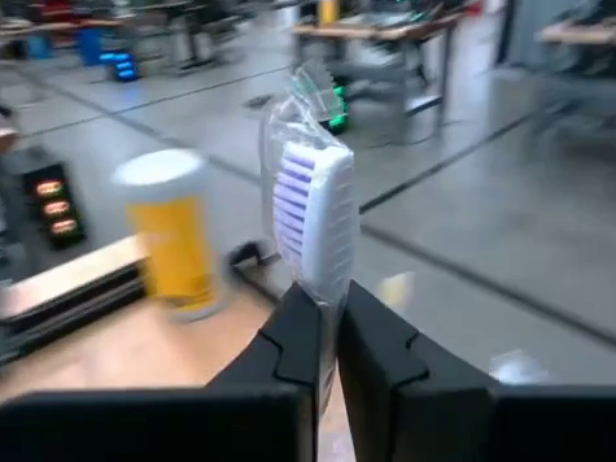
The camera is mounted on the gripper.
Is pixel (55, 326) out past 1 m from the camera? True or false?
false
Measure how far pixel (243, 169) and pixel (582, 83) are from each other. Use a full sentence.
The 3D distance between pixel (243, 169) and pixel (582, 83) comes to 2.23 m.
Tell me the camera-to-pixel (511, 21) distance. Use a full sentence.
The depth of pixel (511, 21) is 4.25 m.
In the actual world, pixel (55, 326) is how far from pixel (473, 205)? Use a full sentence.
The distance of pixel (55, 326) from pixel (473, 205) is about 2.33 m.
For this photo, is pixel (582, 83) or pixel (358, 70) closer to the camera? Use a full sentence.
Of pixel (582, 83) and pixel (358, 70), the one in front from the camera's view is pixel (582, 83).
